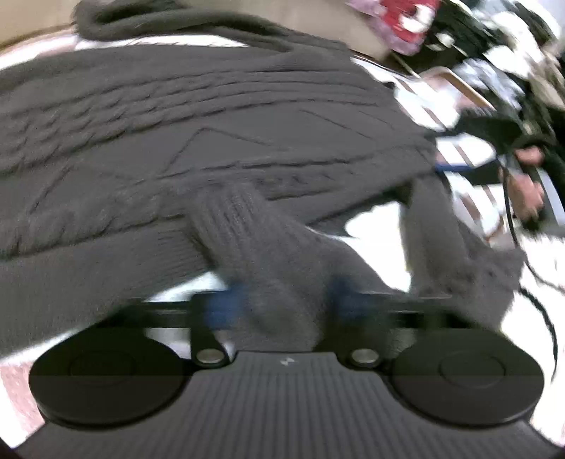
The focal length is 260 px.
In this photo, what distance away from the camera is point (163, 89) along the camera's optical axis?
19.3 cm

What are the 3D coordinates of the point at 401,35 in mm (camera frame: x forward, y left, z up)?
(481, -284, 476)

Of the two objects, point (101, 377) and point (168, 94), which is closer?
point (101, 377)

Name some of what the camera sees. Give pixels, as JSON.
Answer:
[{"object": "ribbed grey sleeve cuff", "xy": [255, 247]}]

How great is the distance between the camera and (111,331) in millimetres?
61

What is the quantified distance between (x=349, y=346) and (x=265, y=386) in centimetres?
2.6

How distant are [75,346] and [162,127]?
175mm

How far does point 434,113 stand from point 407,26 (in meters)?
0.234

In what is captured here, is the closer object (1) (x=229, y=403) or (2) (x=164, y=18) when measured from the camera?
(1) (x=229, y=403)

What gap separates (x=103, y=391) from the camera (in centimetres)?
4.0

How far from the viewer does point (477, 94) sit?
48.3cm

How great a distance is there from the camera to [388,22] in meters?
0.442

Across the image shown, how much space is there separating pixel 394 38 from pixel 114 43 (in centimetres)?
60.5

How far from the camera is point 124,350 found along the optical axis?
5.4 centimetres

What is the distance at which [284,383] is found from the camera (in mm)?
51

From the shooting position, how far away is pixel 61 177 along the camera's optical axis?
0.130 metres

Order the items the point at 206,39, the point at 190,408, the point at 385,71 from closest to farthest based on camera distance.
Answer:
the point at 190,408 < the point at 206,39 < the point at 385,71

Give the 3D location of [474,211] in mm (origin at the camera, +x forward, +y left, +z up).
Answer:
(350, -304, 27)
